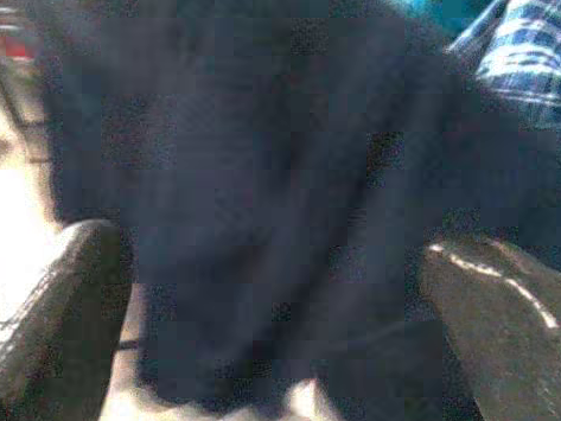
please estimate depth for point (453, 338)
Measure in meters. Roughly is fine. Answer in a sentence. Seen from the camera, point (453, 338) lies at a depth of 0.09 meters.
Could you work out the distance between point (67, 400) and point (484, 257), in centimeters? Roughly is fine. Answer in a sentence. The actual distance between point (67, 400) and point (484, 257) is close to 7 centimeters.
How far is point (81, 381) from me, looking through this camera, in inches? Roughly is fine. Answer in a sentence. Point (81, 381) appears at a camera distance of 3 inches.
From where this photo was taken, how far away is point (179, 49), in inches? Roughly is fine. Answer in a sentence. Point (179, 49) appears at a camera distance of 6 inches.
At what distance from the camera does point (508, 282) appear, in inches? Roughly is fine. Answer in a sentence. From the lens, point (508, 282) is about 3 inches away.
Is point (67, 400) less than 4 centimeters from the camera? No
